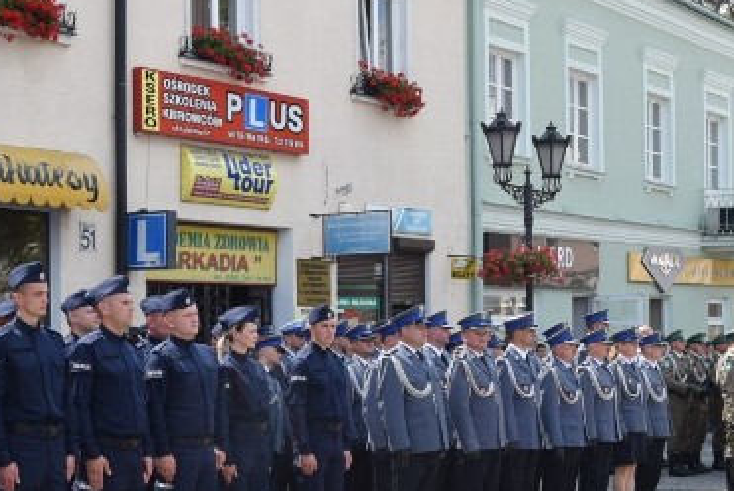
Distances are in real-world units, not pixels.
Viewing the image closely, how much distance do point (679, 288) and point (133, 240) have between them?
15.3 m

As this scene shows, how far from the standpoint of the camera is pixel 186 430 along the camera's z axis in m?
9.62

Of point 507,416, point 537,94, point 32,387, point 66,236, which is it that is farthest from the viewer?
point 537,94

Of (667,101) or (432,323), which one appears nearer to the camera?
(432,323)

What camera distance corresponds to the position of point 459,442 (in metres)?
11.9

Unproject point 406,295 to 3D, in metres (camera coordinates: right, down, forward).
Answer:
(0.57, 0.72, 21.23)

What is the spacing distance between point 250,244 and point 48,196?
3.85 meters

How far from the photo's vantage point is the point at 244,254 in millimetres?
18317

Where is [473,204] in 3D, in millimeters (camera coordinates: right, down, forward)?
(1623, -611, 22615)

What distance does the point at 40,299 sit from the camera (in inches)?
345

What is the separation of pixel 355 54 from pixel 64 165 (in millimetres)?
6047

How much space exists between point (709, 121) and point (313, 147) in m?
14.2

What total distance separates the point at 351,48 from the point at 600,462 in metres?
8.46

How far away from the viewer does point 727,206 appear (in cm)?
3026

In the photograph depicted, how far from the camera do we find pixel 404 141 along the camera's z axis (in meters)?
21.1

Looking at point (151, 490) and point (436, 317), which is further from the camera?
point (436, 317)

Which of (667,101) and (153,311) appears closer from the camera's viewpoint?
(153,311)

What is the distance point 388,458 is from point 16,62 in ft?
20.7

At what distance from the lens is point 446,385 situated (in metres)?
11.9

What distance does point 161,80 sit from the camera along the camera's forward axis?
16827mm

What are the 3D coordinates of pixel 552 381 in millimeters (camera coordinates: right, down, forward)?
(1610, 1173, 12795)

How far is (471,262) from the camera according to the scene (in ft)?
70.4

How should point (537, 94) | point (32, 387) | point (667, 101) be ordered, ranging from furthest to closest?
point (667, 101), point (537, 94), point (32, 387)
